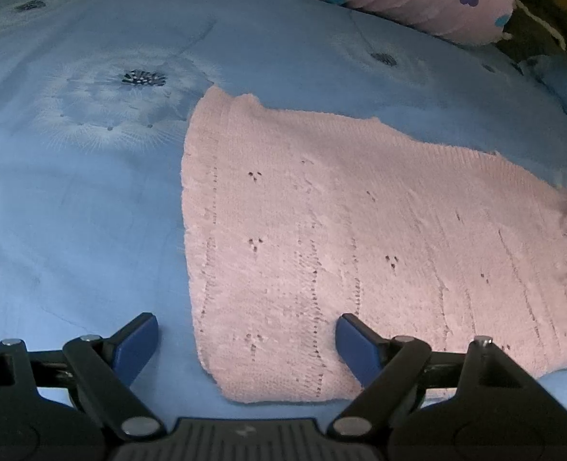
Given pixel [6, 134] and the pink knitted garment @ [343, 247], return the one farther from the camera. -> Pixel [6, 134].
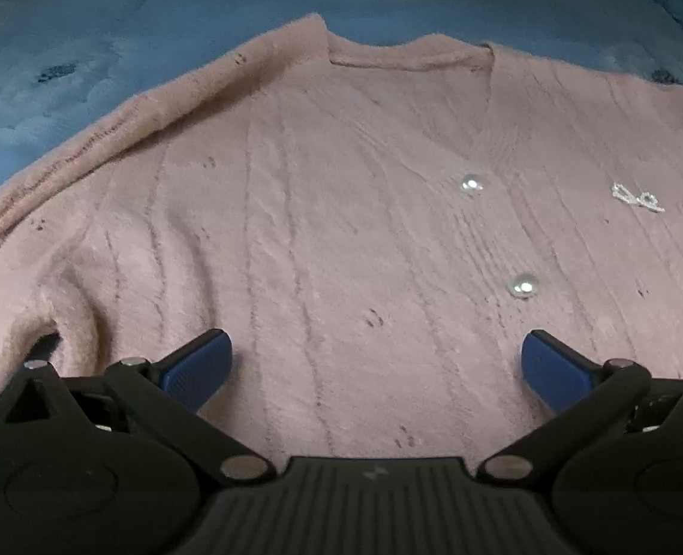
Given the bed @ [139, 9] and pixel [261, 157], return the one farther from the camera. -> The bed @ [139, 9].
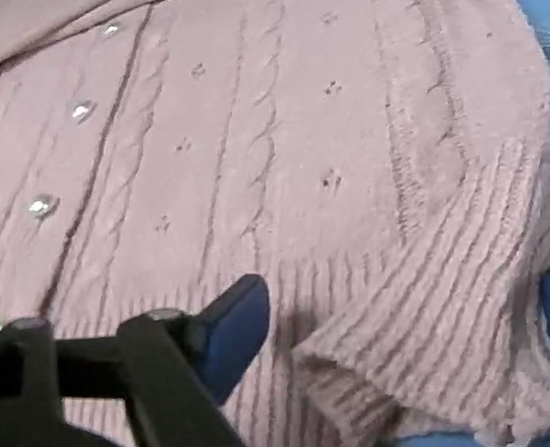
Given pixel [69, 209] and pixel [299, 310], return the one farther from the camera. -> Pixel [69, 209].
